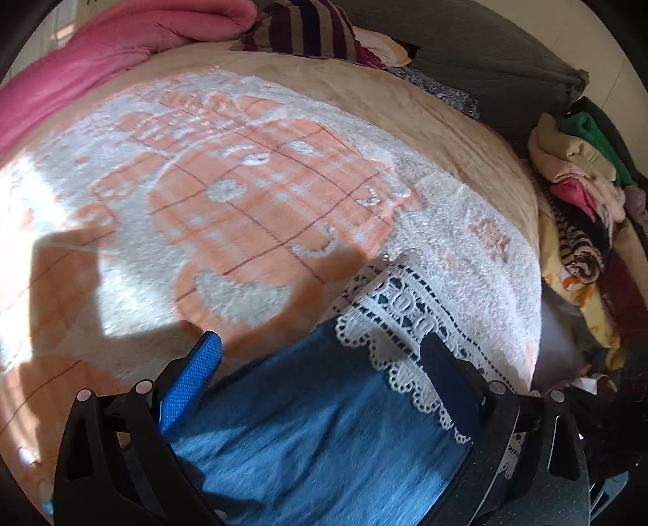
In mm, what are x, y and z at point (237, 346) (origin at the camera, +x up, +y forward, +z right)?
(-41, 116, -43)

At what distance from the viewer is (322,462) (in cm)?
8.5

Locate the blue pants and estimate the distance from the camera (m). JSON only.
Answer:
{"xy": [316, 424], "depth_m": 0.093}

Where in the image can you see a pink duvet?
(101, 48)

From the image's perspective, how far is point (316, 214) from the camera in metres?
0.17

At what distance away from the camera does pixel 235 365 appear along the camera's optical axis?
11.1cm

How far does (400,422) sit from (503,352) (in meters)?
0.11

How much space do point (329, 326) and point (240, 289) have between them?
0.179ft

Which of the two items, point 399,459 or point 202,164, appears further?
point 202,164

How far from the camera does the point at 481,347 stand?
4.65 inches

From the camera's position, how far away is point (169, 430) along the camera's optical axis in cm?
5.3

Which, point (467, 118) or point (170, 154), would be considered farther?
point (467, 118)

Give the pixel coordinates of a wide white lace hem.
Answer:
[405,319]

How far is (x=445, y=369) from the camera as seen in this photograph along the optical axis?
0.08 m

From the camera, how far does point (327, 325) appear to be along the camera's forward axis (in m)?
0.11

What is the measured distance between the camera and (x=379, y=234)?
0.584 feet

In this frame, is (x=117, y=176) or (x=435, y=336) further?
(x=117, y=176)

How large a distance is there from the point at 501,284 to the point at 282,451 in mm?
222

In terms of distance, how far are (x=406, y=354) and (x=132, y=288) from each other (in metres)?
0.16

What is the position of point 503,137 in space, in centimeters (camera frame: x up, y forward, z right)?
(54.8, 73.7, 77.2)
